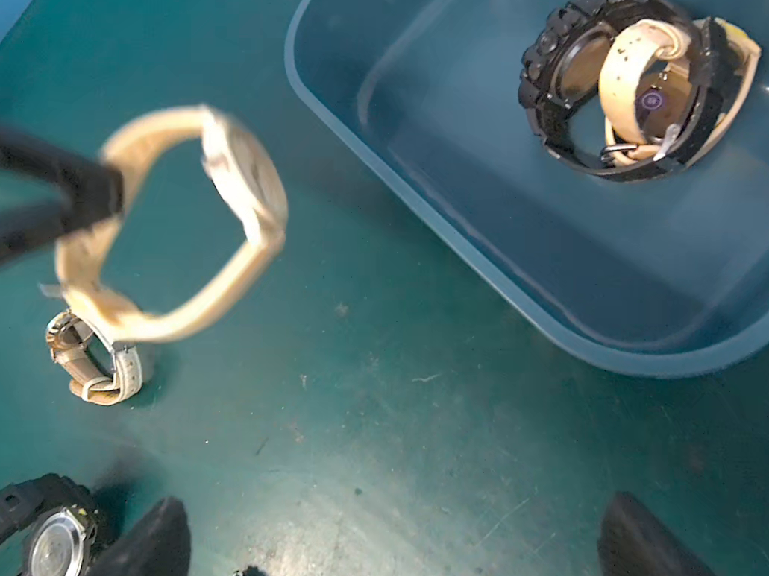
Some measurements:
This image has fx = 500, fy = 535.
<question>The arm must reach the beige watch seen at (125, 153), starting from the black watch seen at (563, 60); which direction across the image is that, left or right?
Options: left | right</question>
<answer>left</answer>
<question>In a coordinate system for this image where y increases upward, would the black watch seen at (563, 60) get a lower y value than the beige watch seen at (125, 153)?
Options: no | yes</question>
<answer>no</answer>
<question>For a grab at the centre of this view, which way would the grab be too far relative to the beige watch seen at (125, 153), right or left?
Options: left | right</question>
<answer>right</answer>
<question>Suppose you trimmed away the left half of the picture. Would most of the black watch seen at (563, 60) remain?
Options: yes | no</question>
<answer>yes</answer>
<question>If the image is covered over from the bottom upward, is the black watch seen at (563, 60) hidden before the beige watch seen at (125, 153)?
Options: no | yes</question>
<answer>no</answer>
